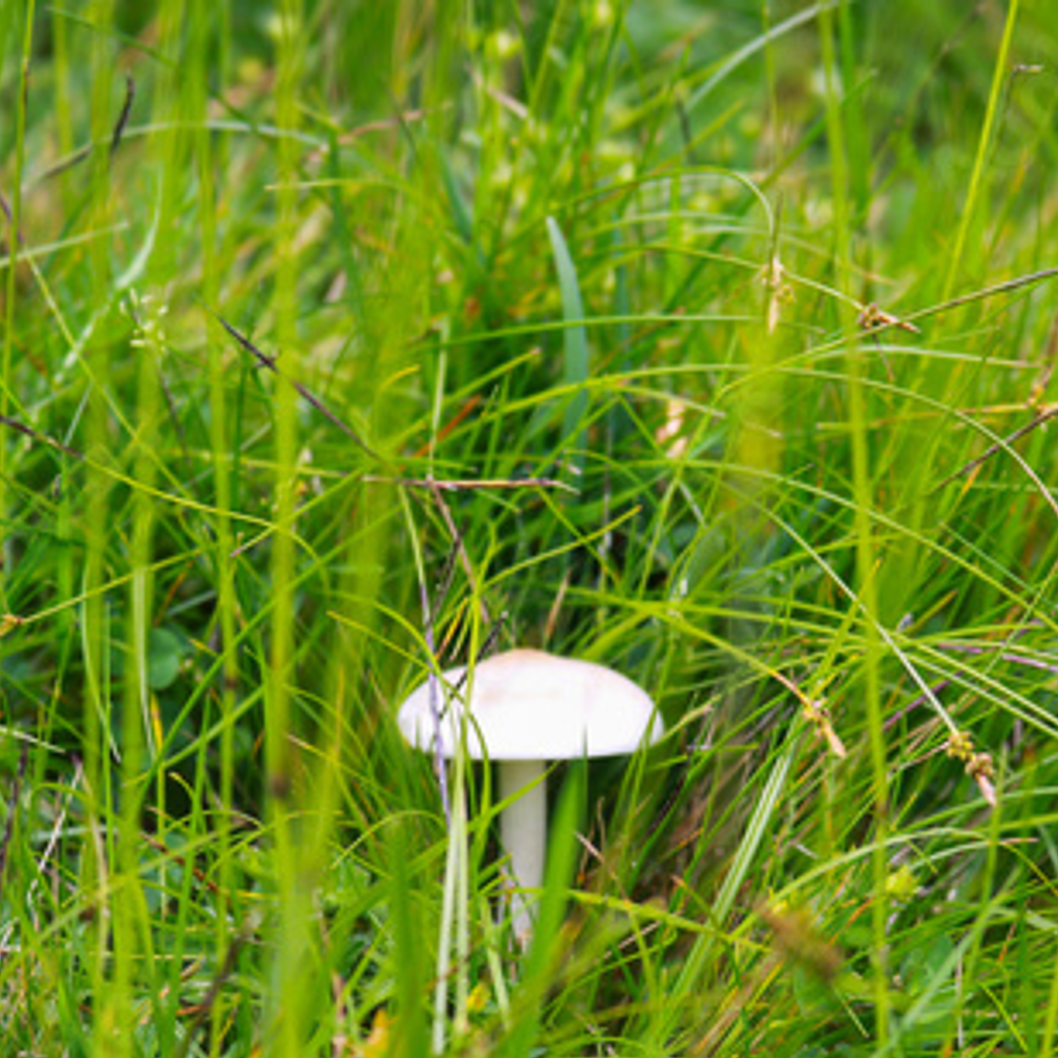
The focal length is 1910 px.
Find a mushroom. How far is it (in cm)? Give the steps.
Location: (527, 736)
Endpoints: (513, 929), (582, 661)
Size in pixels = √((582 - 513)² + (929 - 661)²) = 277 px
True size ≈ 5.1 cm
Depth = focal length · true size / size in pixels = 1910 · 5.1 / 277 = 35.2 cm
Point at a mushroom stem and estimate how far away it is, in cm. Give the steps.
Location: (523, 836)
Endpoints: (516, 760), (527, 942)
Size in pixels = √((527 - 516)² + (942 - 760)²) = 182 px
True size ≈ 3.6 cm
Depth = focal length · true size / size in pixels = 1910 · 3.6 / 182 = 37.8 cm
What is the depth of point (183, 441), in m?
0.422
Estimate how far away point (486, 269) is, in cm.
44.9
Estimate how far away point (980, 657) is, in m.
0.368
